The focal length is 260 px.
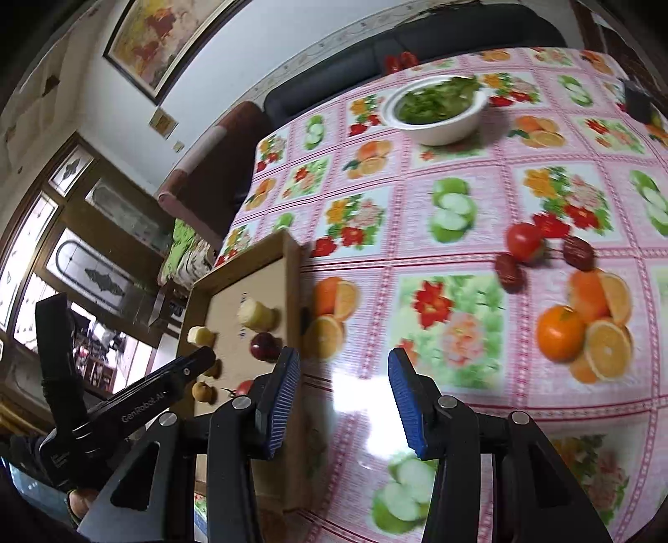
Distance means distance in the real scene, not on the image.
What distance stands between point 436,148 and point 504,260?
0.199 m

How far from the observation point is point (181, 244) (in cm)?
200.0

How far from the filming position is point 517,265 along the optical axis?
0.158 m

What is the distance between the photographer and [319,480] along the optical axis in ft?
0.552

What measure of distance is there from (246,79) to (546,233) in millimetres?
2018

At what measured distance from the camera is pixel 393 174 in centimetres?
29.8

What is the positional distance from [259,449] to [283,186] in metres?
0.454

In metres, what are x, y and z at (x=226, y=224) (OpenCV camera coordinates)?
(-0.662, -0.364, 1.349)

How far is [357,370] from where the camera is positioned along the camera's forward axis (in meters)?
0.206

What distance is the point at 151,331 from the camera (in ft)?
8.007

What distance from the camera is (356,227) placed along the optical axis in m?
0.290

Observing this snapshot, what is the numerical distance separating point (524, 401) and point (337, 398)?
5.78 inches

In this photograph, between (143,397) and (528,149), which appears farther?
(528,149)

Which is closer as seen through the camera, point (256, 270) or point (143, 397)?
point (143, 397)

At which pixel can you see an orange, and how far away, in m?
(560,331), 0.110 m

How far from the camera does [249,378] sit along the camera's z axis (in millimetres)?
256

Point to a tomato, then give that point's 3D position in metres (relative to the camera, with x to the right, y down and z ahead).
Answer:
(522, 241), at (0.132, -0.033, 0.151)

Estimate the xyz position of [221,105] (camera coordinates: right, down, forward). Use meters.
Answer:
(-0.954, -1.446, 1.504)

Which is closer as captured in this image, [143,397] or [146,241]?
[143,397]
